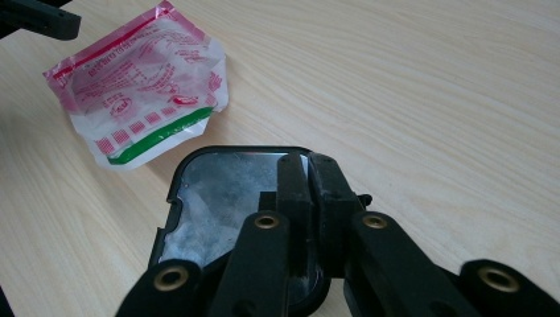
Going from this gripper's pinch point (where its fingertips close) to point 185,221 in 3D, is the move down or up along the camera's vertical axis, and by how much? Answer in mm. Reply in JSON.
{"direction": "down", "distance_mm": 20}

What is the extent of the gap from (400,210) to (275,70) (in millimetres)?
177

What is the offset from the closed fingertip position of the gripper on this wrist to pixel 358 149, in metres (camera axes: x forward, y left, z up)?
(0.122, -0.056, 0.013)

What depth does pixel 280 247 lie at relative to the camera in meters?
0.06

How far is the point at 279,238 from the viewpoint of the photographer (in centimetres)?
6.6

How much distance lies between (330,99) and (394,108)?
0.184 feet

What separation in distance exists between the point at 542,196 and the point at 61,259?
35.1 centimetres

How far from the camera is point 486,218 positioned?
19.8 cm

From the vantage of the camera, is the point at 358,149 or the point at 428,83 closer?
the point at 358,149

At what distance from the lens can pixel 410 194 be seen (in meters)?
0.21

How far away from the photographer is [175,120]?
0.690 feet

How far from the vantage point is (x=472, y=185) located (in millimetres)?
210

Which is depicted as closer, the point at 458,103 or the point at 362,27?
the point at 458,103

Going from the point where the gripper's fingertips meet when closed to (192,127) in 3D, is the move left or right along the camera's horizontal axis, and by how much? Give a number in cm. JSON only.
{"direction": "left", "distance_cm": 7.1}

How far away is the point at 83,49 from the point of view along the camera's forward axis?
310 millimetres

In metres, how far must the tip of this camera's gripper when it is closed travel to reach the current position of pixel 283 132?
0.14

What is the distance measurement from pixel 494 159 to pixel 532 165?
26 millimetres

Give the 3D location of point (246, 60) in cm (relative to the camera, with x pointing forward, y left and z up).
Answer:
(30.2, 3.5, 10.3)

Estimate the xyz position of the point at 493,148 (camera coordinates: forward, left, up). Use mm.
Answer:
(224, -168, 8)

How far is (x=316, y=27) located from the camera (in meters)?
0.32

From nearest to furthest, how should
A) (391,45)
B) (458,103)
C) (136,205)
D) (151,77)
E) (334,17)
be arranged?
1. (136,205)
2. (458,103)
3. (151,77)
4. (391,45)
5. (334,17)

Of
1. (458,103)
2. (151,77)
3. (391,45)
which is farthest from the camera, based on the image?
(391,45)

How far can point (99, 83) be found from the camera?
0.27 metres

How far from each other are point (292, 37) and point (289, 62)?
40mm

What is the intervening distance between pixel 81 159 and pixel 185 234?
7.98 inches

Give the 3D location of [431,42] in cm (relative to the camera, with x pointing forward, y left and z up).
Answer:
(29.0, -15.4, 11.7)

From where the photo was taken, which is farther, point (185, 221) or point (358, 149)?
point (358, 149)
